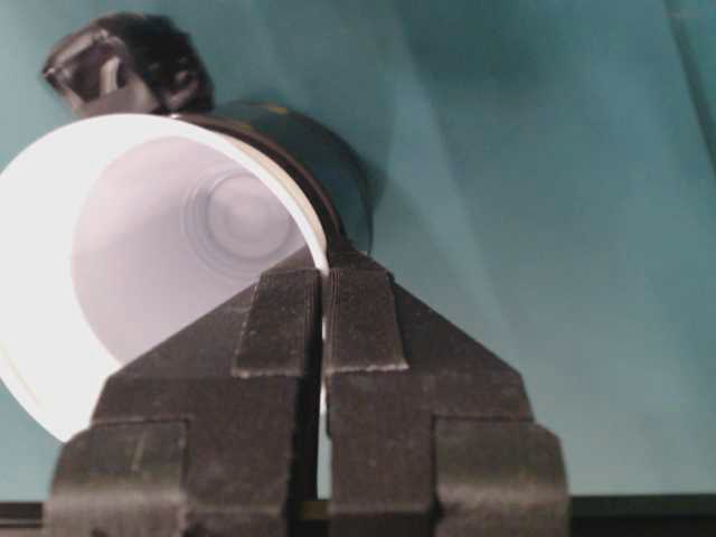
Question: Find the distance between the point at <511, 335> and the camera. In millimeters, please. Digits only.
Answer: 245

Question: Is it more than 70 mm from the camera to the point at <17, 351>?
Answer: Yes.

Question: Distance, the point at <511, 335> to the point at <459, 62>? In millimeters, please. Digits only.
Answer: 91

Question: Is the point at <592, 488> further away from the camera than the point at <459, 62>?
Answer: Yes.

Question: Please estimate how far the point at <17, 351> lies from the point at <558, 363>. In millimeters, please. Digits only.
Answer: 167

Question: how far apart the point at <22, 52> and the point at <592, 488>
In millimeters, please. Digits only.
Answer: 242

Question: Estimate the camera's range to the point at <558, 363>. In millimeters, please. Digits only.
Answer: 247

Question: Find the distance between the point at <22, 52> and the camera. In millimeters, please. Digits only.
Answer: 231

